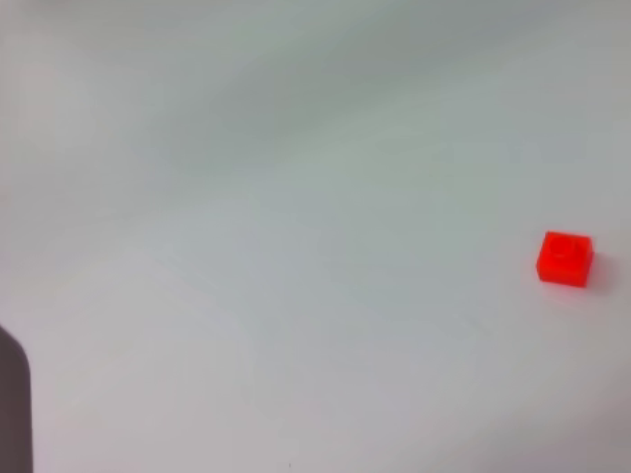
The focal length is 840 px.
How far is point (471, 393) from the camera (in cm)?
27.9
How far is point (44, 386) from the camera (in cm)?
34.6
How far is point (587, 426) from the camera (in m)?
0.259
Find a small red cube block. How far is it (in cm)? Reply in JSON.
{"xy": [565, 255], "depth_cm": 29.0}
